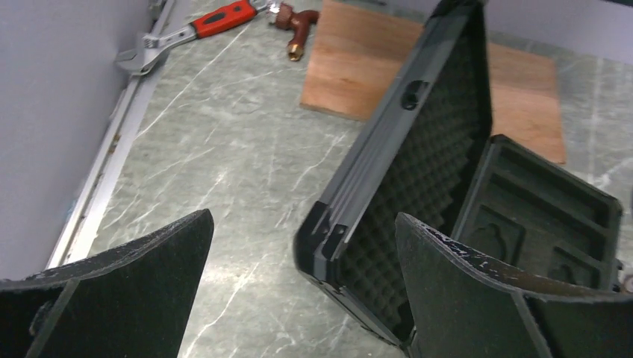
| viewer distance to the spot at (416, 204) | 13.7 inches |
| the spot at (236, 155) z distance from camera | 17.6 inches |
| the spot at (33, 330) distance to camera | 2.2 inches |
| the spot at (238, 198) camera distance | 16.9 inches |
| the spot at (272, 115) depth | 18.8 inches |
| range to the spot at (228, 177) | 17.1 inches |
| measured depth of the spot at (504, 174) | 17.4 inches |
